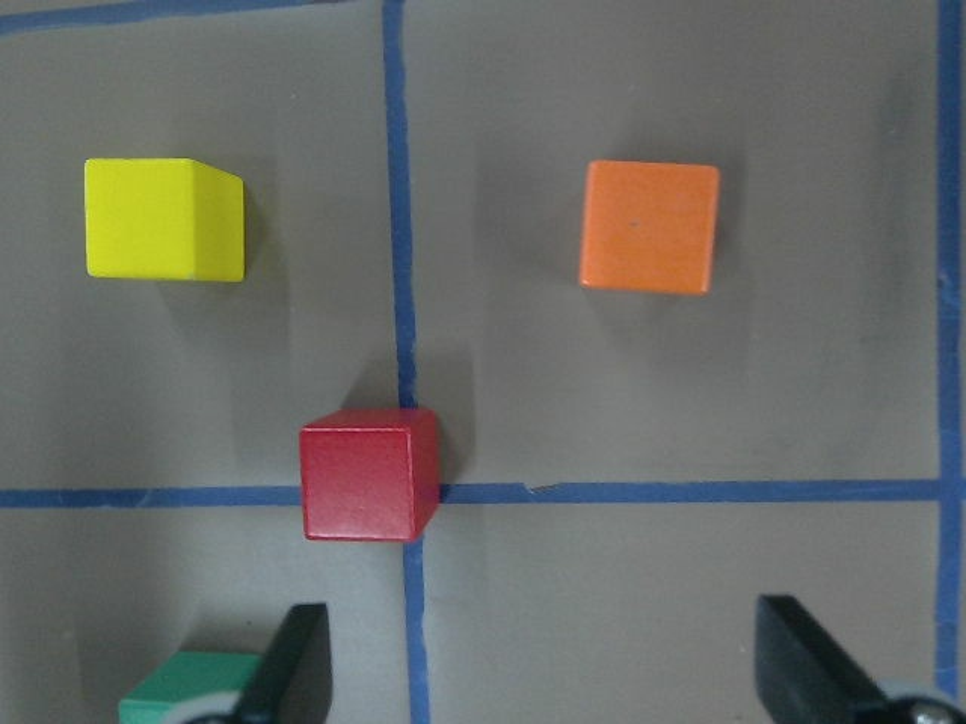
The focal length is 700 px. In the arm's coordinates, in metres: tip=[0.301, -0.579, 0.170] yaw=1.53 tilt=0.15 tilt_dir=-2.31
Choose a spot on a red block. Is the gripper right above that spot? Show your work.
Red block: pixel (370, 460)
Spot straight below the gripper: (553, 476)
Offset right in the picture ~ -0.075 m
Offset up in the picture ~ 0.016 m
Picture right, in the arm's axes = (cos(yaw), sin(yaw)) = (cos(1.53), sin(1.53)) = (0.041, 0.999)
Picture up, in the arm's axes = (-sin(yaw), cos(yaw)) = (-0.999, 0.041)
Move = offset right * picture right + offset up * picture up = -0.075 * (0.041, 0.999) + 0.016 * (-0.999, 0.041) = (-0.019, -0.074) m
Goal = tip + move = (0.301, -0.579) + (-0.019, -0.074) = (0.282, -0.653) m
Length of the move = sqrt((-0.019)**2 + (-0.074)**2) = 0.076 m
Lined up (within 0.02 m)? 0.076 >= 0.02, so no
